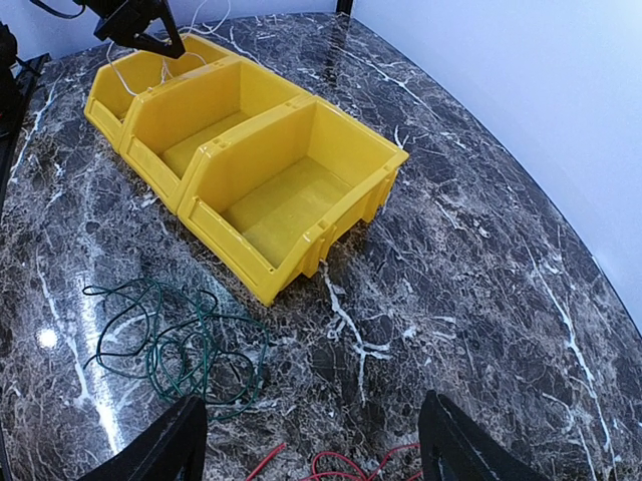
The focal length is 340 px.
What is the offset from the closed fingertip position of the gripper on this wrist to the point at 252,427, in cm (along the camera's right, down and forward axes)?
(-4.5, 8.8, 13.6)

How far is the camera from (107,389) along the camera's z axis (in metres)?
0.225

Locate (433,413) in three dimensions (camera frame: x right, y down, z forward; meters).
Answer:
(0.036, 0.051, 0.089)

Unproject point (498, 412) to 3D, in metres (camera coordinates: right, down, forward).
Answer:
(0.168, 0.154, 0.252)

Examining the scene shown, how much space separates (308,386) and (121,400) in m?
0.150

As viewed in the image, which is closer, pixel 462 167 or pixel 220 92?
pixel 220 92

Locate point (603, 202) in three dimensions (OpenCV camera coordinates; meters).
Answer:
(0.416, -0.055, 0.366)

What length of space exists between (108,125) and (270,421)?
35.6cm

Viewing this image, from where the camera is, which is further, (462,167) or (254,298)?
(462,167)

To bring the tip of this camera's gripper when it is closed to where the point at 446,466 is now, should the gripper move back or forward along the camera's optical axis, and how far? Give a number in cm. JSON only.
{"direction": "back", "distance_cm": 1.8}

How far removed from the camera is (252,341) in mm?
268

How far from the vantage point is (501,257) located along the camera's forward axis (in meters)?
0.350

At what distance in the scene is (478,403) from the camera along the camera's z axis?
0.256 metres

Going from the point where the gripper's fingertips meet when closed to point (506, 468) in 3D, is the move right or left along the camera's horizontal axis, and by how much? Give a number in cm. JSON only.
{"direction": "right", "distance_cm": 4.0}

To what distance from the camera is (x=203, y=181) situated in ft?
0.907

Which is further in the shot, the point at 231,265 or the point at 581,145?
the point at 581,145

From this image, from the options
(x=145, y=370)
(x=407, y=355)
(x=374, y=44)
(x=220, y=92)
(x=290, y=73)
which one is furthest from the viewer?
(x=374, y=44)

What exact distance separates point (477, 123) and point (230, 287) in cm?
46.8

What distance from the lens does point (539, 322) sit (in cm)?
30.9

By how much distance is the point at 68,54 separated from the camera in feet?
1.789

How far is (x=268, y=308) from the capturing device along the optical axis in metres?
0.286

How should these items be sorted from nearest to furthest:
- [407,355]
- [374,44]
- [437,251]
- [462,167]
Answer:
[407,355]
[437,251]
[462,167]
[374,44]

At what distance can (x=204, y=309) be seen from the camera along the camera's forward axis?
0.911ft

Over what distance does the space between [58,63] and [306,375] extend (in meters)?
0.712

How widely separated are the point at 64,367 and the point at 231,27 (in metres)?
0.662

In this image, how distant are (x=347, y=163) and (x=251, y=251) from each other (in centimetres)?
15.2

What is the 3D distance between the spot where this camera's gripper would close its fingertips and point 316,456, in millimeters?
167
